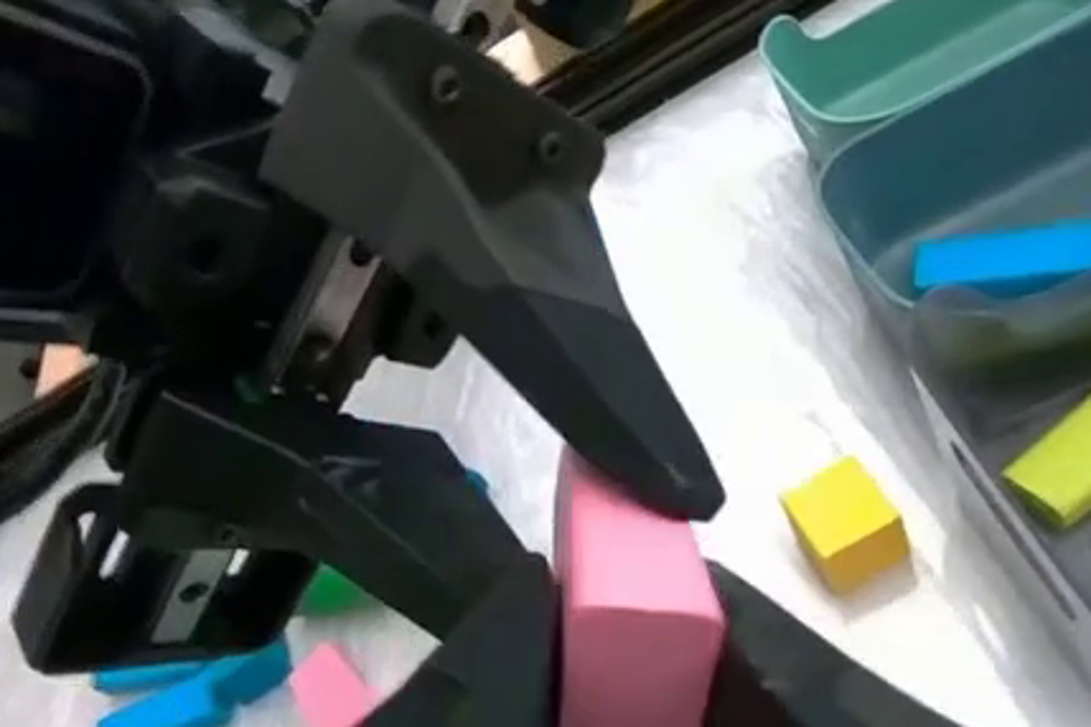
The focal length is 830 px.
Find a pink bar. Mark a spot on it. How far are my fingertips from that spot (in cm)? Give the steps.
Where the fingertips would meet: pixel (605, 595), depth ≈ 10.9 cm
Pink bar: pixel (642, 626), depth ≈ 8.2 cm
Ahead = object depth − fingertip depth = 8.2 − 10.9 = -2.7 cm
Right of the fingertips ≈ 0.1 cm
Down from the fingertips ≈ -0.1 cm
Total distance = √(ahead² + right² + down²) = √((-2.7)² + 0.1² + (-0.1)²) = 2.7 cm
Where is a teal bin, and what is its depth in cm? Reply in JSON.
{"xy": [850, 74], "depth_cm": 42.0}
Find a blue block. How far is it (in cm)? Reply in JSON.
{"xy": [1010, 263], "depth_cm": 31.7}
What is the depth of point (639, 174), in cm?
48.3
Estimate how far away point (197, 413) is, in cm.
13.4
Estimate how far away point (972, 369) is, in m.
0.303
